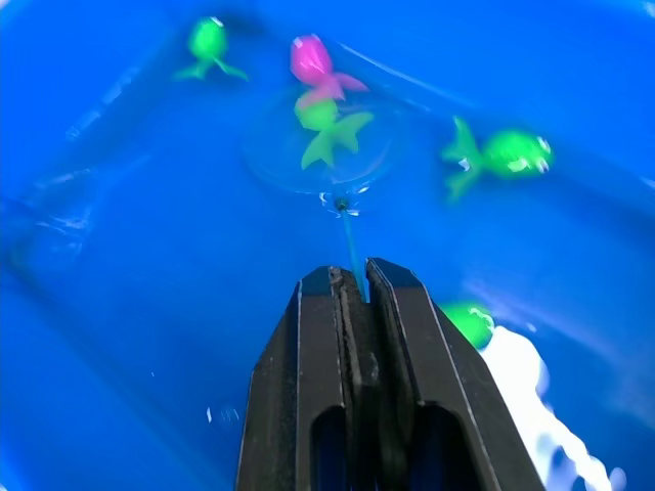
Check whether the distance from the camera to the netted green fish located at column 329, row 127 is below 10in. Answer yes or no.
Yes.
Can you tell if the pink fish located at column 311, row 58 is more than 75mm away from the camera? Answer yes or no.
Yes.
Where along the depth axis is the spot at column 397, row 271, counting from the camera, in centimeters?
8.1
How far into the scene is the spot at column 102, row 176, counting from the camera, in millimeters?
184
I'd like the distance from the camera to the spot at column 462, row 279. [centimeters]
13.7
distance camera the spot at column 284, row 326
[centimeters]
6.9
